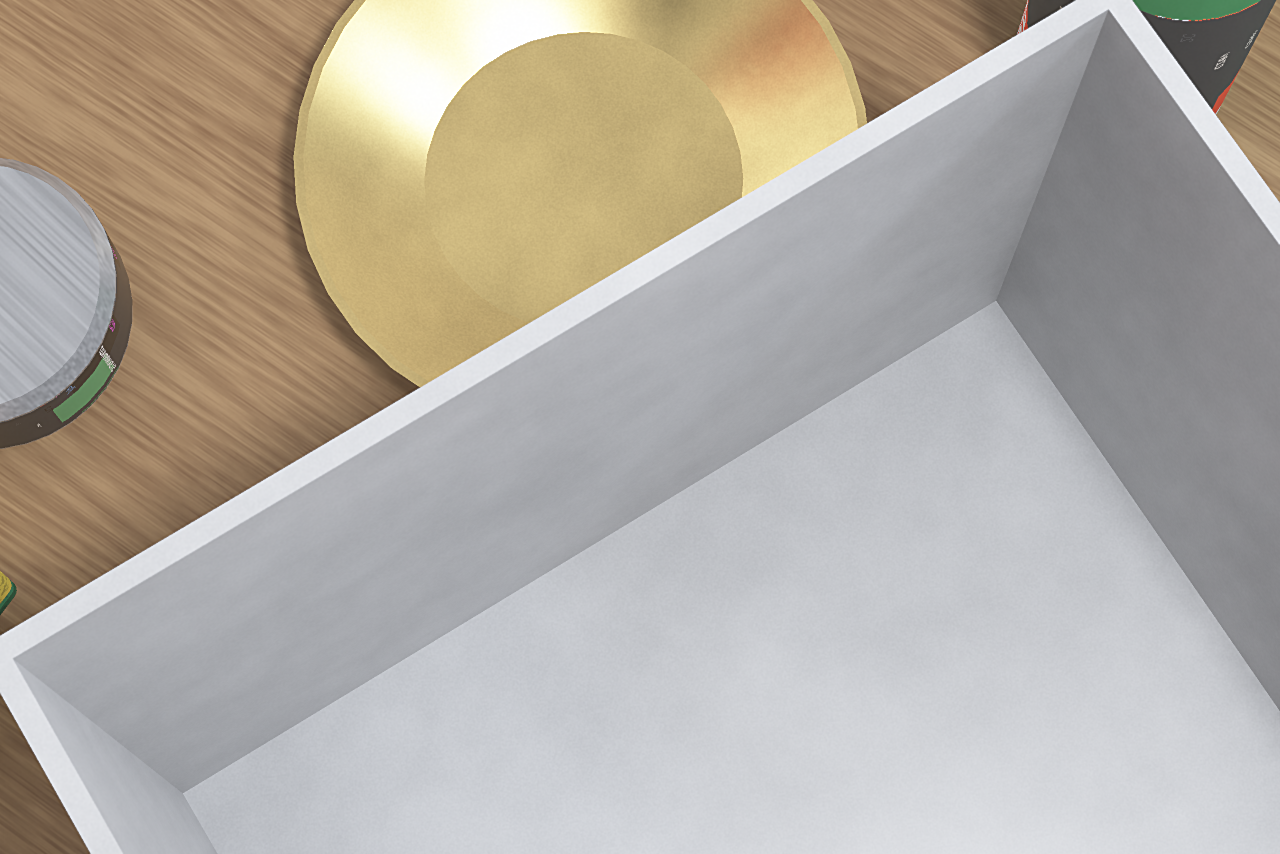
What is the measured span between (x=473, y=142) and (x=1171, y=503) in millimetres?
244

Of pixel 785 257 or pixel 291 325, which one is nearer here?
pixel 785 257

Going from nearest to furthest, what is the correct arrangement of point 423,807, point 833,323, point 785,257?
point 785,257, point 833,323, point 423,807

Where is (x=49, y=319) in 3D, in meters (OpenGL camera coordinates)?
(-0.175, 0.032, -0.800)

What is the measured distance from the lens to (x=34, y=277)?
0.804 m

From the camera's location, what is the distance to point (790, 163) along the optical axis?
0.837m

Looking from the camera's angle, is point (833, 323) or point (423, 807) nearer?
point (833, 323)

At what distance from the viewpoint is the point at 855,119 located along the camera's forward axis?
2.713ft

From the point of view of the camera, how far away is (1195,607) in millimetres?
807

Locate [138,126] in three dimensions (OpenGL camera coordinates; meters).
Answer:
(-0.159, 0.095, -0.854)

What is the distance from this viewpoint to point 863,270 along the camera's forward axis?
0.708m

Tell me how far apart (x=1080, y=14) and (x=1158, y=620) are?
0.801 feet

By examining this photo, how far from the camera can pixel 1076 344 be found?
784 mm

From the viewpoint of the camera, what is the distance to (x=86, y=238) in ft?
2.648

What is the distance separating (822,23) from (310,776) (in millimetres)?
278

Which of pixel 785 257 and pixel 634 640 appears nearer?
pixel 785 257

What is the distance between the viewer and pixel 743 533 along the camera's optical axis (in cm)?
81.4

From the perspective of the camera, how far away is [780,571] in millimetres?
811

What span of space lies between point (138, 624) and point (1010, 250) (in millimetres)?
295

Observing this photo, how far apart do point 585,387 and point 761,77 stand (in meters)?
0.221

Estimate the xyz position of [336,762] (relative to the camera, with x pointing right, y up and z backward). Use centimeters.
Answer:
(-9.0, -9.9, -79.7)

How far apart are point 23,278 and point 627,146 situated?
0.190 meters

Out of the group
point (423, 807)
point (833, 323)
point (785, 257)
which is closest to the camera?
point (785, 257)
